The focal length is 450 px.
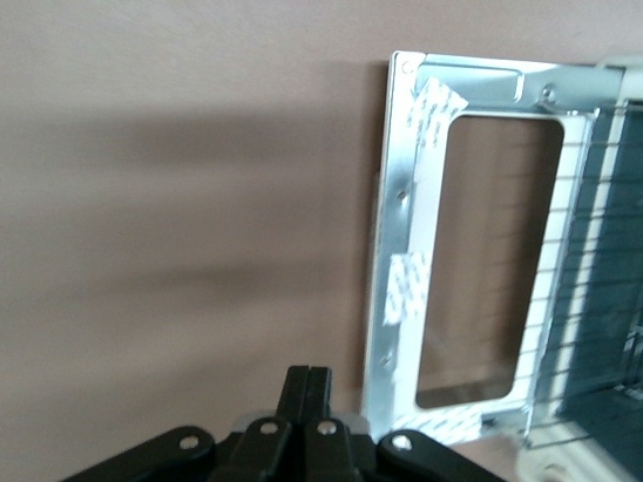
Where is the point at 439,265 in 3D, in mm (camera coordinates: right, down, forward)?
(93, 19, 353)

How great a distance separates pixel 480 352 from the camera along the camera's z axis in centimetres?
39.4

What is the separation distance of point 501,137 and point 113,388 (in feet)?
1.081

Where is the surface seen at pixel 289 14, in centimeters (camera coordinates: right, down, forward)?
(-1.9, -13.5, 26.7)

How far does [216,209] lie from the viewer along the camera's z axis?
0.965ft

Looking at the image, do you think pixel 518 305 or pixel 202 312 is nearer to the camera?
pixel 202 312

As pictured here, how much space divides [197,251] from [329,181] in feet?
0.323

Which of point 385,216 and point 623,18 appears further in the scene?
point 623,18

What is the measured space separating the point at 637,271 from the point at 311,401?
34.7 centimetres

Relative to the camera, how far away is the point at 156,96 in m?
0.264

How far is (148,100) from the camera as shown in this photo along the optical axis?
0.264 metres

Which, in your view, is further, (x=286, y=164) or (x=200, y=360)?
(x=200, y=360)

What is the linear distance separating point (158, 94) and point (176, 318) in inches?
5.74

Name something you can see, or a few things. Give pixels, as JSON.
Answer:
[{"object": "window", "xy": [485, 253]}]

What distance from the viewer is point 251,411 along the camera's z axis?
1.155 ft

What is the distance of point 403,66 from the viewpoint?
9.94 inches

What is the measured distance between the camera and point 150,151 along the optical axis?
0.896 feet

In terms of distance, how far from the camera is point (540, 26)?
0.308 m
